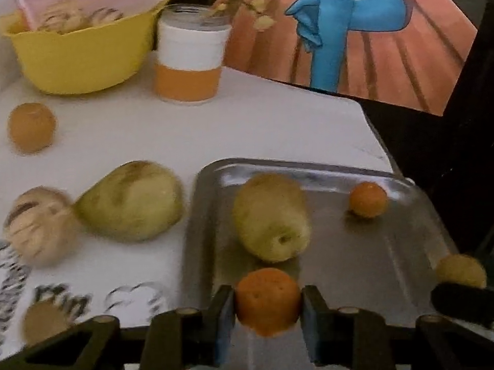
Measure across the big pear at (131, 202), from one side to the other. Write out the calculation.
Real size ~ 5.1 cm
Opposite edges: (109, 172), (157, 235)
Size in pixels = sqrt((157 - 109)**2 + (235 - 172)**2) = 79 px
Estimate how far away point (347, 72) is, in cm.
77.0
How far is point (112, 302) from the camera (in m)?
0.204
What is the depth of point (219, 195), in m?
0.299
